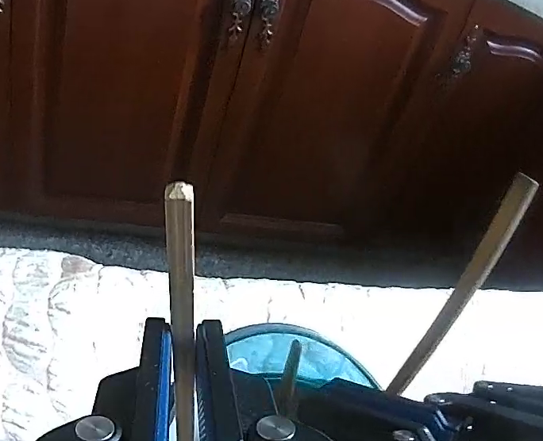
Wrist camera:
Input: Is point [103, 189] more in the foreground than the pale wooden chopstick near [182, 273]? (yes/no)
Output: No
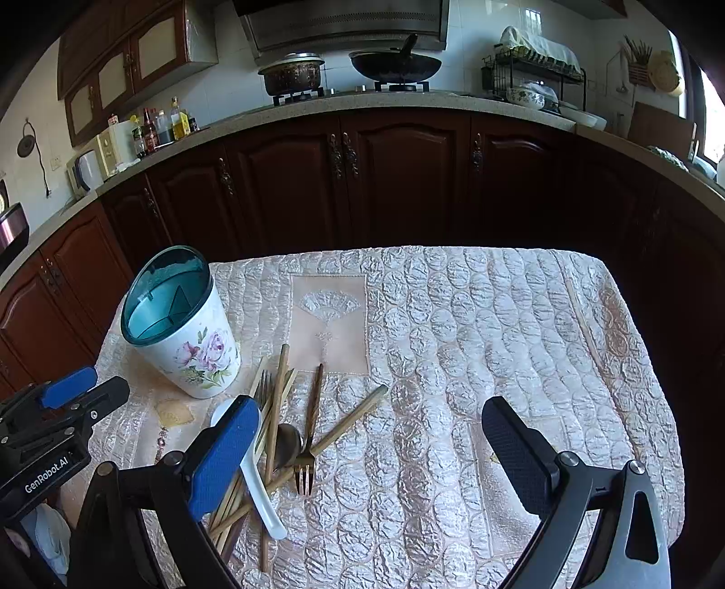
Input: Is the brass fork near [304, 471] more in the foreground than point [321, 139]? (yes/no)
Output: Yes
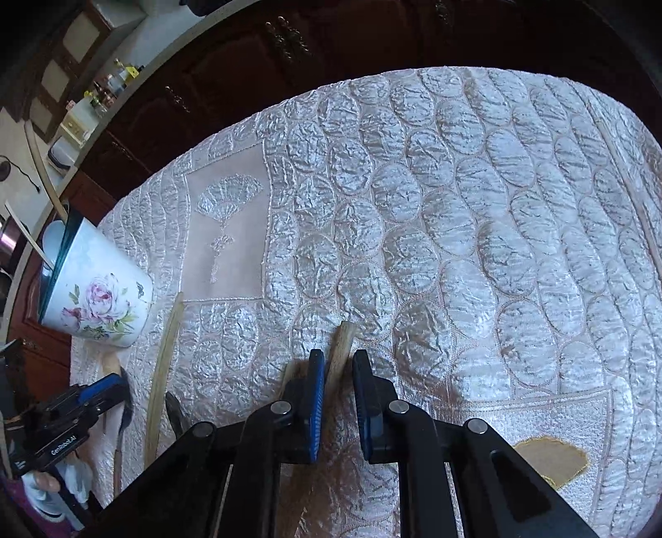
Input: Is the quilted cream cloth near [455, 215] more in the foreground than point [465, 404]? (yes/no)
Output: No
